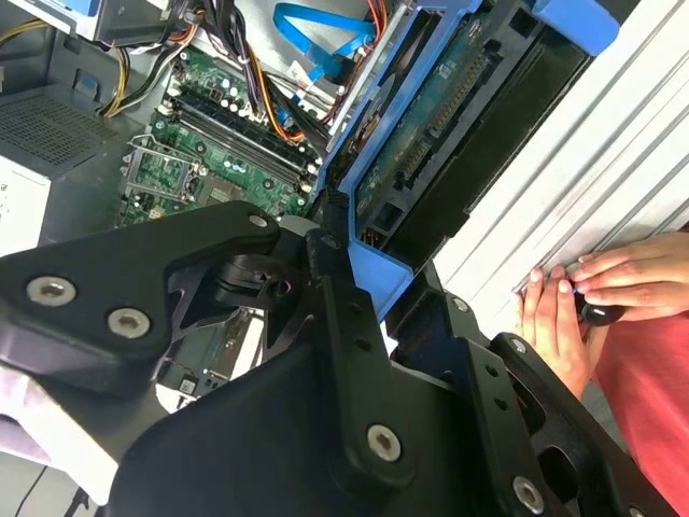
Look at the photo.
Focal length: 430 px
In this picture, how far from the camera is point column 335, row 347?
Around 80 mm
Compare the depth of point column 129, row 318 and point column 682, row 110. Which is farther?
Point column 682, row 110
distance camera point column 81, row 448
Around 63 mm
Which of point column 404, row 99 and point column 100, row 465 is the camera farther from?
Point column 404, row 99
Looking at this photo, what's the depth of point column 166, row 130?
Around 420 mm
